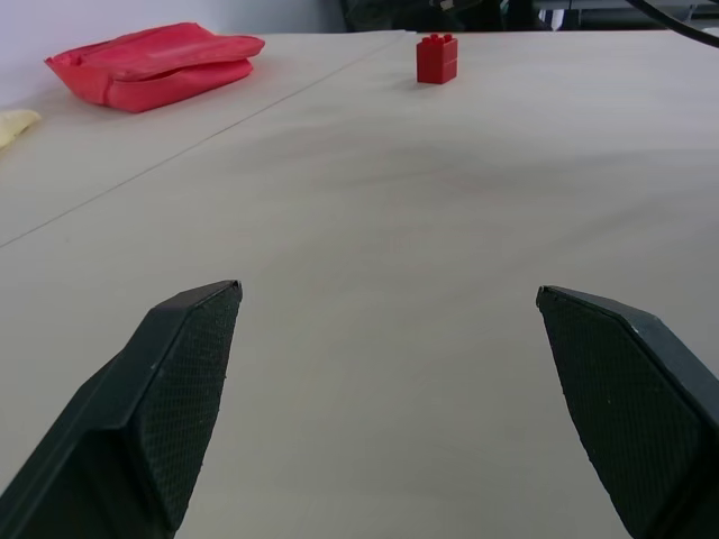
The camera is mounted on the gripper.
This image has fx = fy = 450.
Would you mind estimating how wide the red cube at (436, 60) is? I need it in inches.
1.9 inches.
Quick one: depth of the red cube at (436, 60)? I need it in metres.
0.487 metres.
